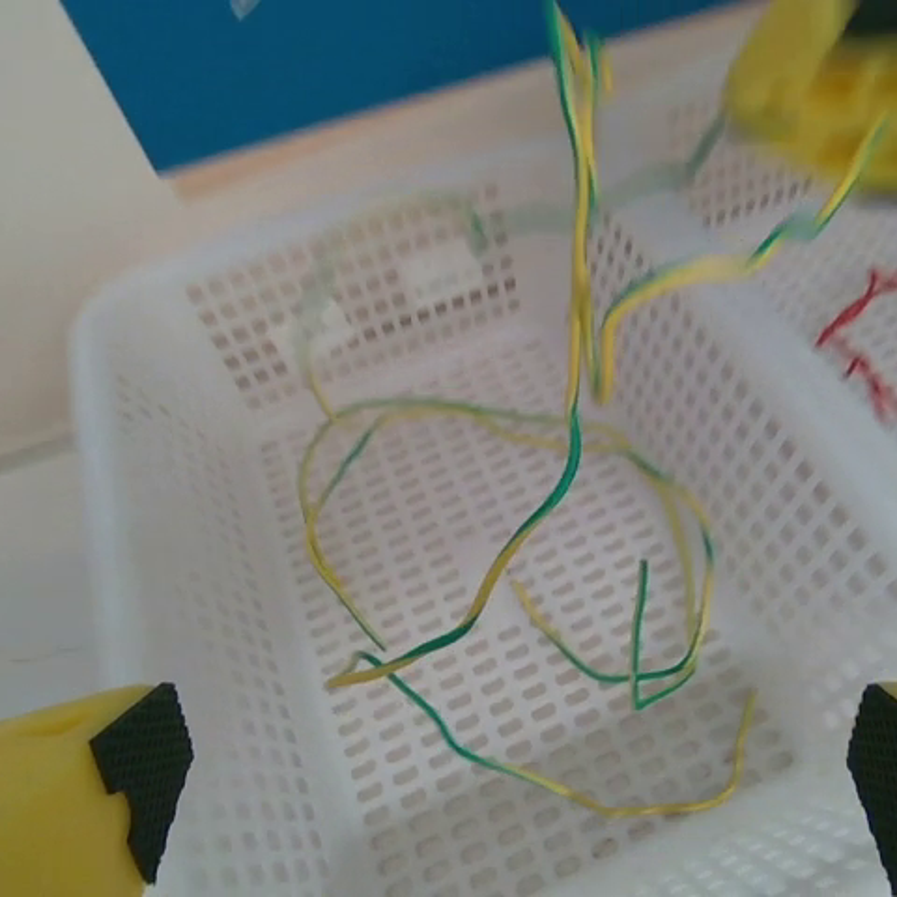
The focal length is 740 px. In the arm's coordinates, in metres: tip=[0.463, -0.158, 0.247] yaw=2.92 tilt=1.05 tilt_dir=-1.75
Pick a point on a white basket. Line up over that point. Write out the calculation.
White basket: at (320, 793)
Spot straight below the gripper: (559, 873)
Offset right in the image ~ -0.095 m
Offset up in the image ~ 0.029 m
Image right, in the arm's axes = (cos(yaw), sin(yaw)) = (cos(2.92), sin(2.92)) = (-0.976, 0.220)
Image up, in the arm's axes = (-sin(yaw), cos(yaw)) = (-0.220, -0.976)
Move = offset right * image right + offset up * image up = -0.095 * (-0.976, 0.220) + 0.029 * (-0.220, -0.976) = (0.086, -0.049) m
Goal = tip + move = (0.463, -0.158) + (0.086, -0.049) = (0.549, -0.207) m
Distance to move = sqrt(0.086**2 + (-0.049)**2) = 0.099 m
Lined up to begin with (within 0.02 m)? 0.099 >= 0.02, so no
